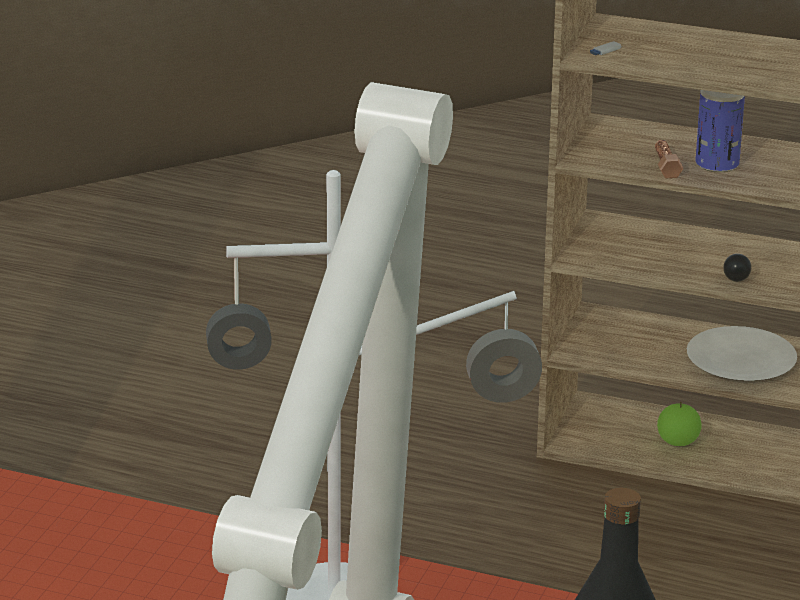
Am I right that the roll of tape @ (242, 353) is wider than 0.029 m? (yes/no)
yes

